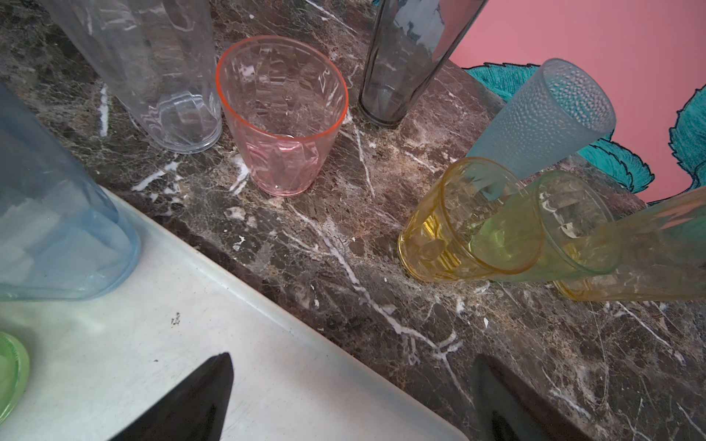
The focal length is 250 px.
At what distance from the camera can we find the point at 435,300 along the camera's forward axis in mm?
239

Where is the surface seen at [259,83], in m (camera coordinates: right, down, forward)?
(-0.069, -0.103, 0.189)

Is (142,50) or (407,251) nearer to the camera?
(142,50)

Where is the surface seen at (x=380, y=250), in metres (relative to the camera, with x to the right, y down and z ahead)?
(0.029, 0.020, 0.241)

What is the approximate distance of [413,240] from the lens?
20.6cm

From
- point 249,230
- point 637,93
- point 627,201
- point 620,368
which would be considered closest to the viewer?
point 249,230

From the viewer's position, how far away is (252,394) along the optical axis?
6.80 inches

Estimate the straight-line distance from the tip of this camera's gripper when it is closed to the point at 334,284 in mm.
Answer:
124

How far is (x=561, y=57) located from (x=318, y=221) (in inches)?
15.69

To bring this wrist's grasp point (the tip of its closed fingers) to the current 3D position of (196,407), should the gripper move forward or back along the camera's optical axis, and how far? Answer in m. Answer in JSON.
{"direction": "back", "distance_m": 0.019}

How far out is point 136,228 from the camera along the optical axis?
0.185 m

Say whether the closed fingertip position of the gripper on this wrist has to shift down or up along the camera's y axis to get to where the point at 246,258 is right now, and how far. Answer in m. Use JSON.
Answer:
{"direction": "up", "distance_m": 0.027}

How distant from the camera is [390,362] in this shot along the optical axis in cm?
20.8

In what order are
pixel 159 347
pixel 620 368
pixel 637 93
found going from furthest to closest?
pixel 637 93
pixel 620 368
pixel 159 347

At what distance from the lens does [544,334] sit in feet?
0.850

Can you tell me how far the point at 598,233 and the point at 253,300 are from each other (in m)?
0.290

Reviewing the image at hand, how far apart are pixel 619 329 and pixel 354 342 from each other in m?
0.325

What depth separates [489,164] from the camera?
189mm

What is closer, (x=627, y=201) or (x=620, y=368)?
(x=620, y=368)

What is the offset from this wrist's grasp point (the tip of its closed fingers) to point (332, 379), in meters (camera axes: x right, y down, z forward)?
(-0.012, 0.057, 0.095)

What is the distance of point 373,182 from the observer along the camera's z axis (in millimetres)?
267

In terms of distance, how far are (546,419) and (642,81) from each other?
46.9 cm

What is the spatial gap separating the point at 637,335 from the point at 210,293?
466mm

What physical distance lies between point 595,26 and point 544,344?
1.183 feet

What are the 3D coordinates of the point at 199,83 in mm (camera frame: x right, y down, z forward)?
(-109, -98, 180)

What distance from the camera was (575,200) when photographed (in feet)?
0.718

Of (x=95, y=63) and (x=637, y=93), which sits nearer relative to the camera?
(x=95, y=63)
